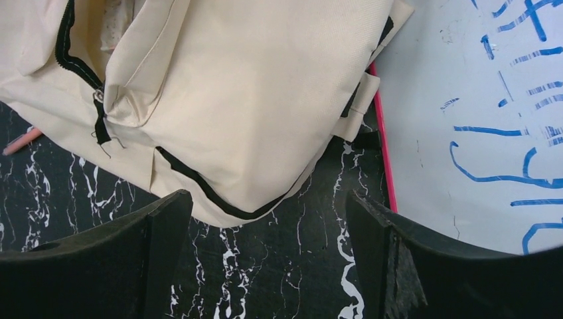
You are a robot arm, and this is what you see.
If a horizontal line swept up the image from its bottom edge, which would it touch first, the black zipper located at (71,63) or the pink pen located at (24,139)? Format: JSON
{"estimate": "the pink pen"}

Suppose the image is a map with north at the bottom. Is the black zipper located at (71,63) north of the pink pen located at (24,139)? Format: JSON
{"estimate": "no"}

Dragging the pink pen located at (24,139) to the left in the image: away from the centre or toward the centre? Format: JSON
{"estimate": "away from the centre"}

